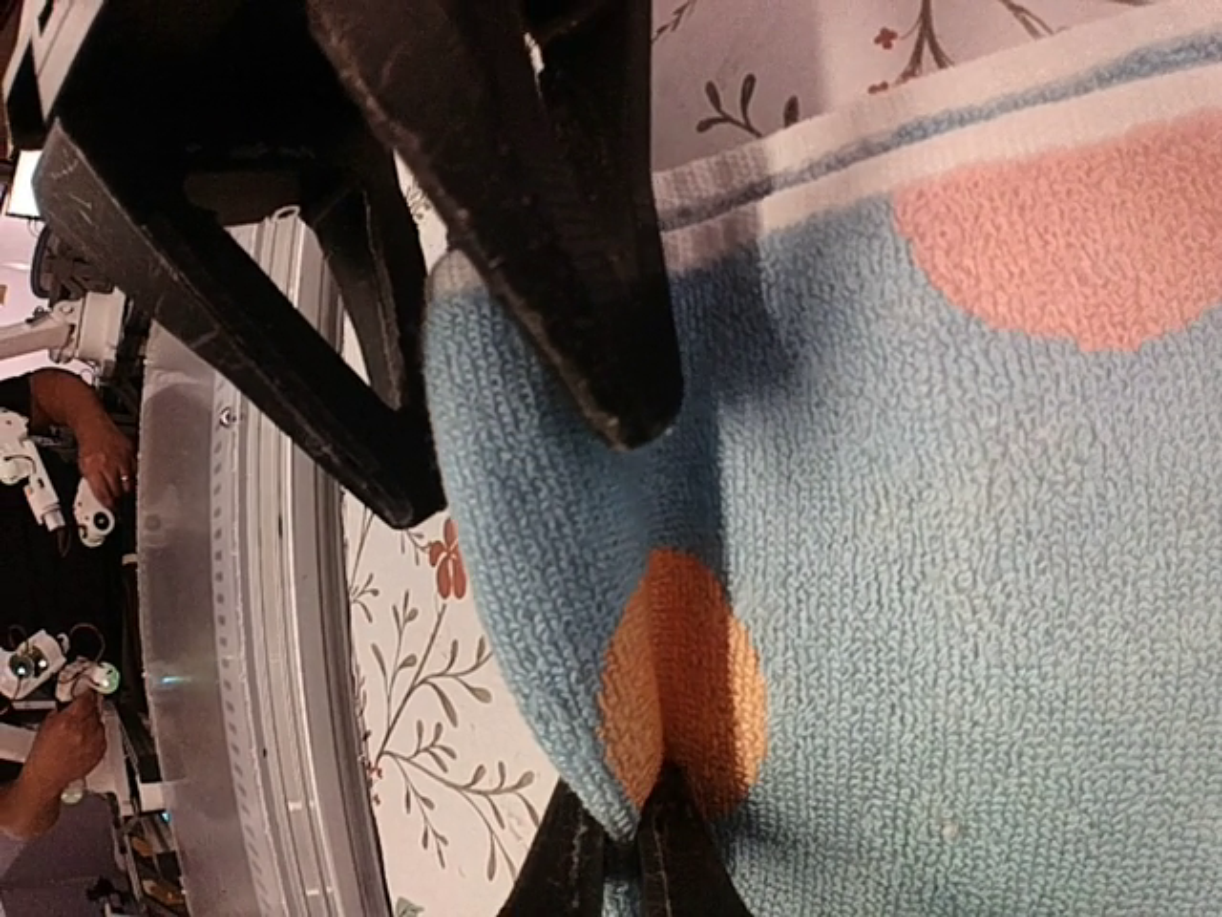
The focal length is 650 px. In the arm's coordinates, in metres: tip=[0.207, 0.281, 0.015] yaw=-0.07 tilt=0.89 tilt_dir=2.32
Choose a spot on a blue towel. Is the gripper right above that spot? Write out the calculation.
Blue towel: pixel (902, 591)
Spot straight below the gripper: (624, 786)
Gap right in the picture ≈ 0.044 m
Gap up in the picture ≈ 0.033 m
Picture right, in the arm's axes = (cos(yaw), sin(yaw)) = (cos(-0.07), sin(-0.07)) = (0.998, -0.070)
Picture up, in the arm's axes = (-sin(yaw), cos(yaw)) = (0.070, 0.998)
Move = gap right * picture right + gap up * picture up = 0.044 * (0.998, -0.070) + 0.033 * (0.070, 0.998) = (0.046, 0.030) m
Target = tip + move = (0.207, 0.281) + (0.046, 0.030) = (0.253, 0.311) m
Length of the move = sqrt(0.046^2 + 0.030^2) = 0.055 m
Lined up (within 0.02 m)? 0.055 >= 0.02, so no
